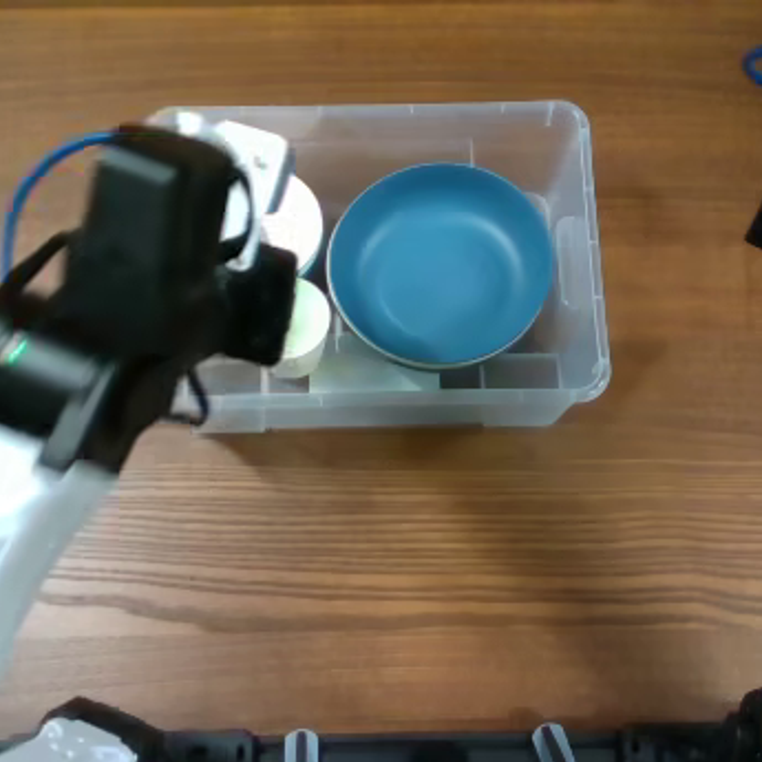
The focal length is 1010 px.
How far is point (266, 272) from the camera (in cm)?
56.1
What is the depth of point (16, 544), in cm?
39.4
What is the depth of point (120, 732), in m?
0.685
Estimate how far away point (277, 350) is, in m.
0.579
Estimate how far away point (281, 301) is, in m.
0.565
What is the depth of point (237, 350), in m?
0.580
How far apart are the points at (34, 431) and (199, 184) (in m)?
0.131
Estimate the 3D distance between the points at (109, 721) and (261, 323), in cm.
31.9
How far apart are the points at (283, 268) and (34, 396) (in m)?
0.190
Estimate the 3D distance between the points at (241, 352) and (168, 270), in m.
0.126
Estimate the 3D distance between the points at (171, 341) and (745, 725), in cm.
49.3
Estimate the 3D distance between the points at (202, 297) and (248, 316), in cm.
6.0
